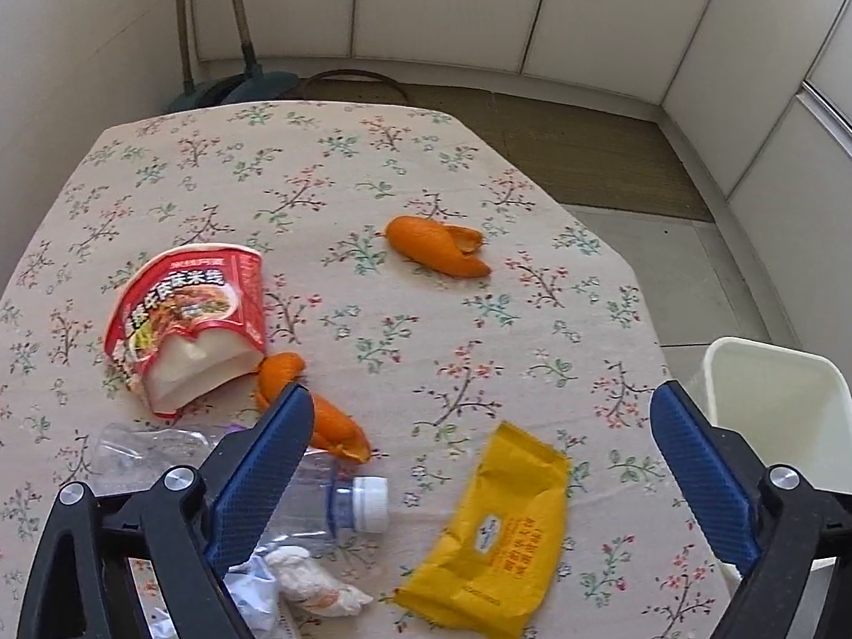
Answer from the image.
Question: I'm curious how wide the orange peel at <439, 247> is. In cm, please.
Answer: approx. 3.9 cm

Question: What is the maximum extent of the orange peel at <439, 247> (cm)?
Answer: approx. 8.0 cm

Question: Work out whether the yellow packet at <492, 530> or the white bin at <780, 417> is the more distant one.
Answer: the white bin

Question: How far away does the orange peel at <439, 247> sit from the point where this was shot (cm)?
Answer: approx. 33.5 cm

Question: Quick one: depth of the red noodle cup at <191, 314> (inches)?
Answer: approx. 8.4 in

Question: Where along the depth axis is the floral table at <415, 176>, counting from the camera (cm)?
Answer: approx. 40.2 cm

